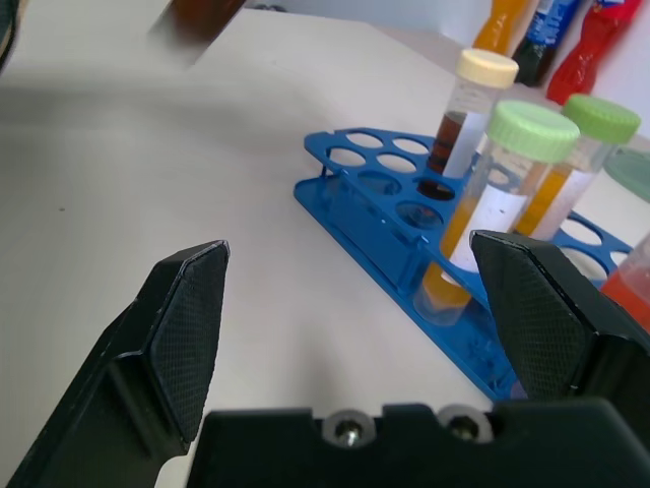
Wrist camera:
Seen from the camera, the rack at 378,226 lies at a depth of 9.3 in.
In the real scene, the rack at 378,226 and the spot at 205,212 are separated by 4.4 in, point to point.
Of the spot at 475,402 and the spot at 49,443, the camera is farther from the spot at 475,402.
Of the spot at 371,257 and the spot at 581,371, the shallower in depth is the spot at 581,371.
